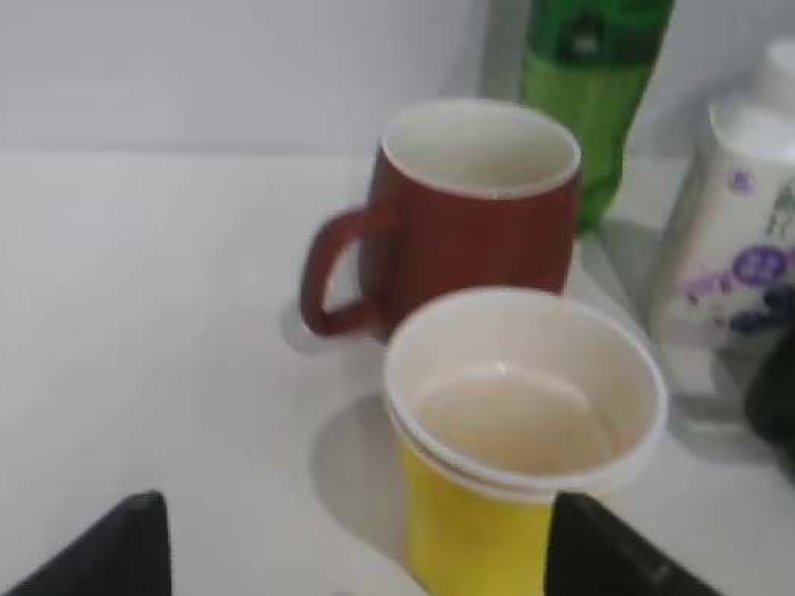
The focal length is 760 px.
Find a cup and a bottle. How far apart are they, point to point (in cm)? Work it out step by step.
Cup: pixel (419, 230), depth ≈ 28.0 cm
Bottle: pixel (590, 54), depth ≈ 32.0 cm
Difference across the image ≈ 11.0 cm
Depth difference = 32.0 - 28.0 = 4.0 cm
Total distance = √(difference across the image² + depth difference²) = √(11.0² + 4.0²) = 11.7 cm
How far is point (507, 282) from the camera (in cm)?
28.2
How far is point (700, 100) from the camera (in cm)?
43.8
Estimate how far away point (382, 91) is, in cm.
43.7
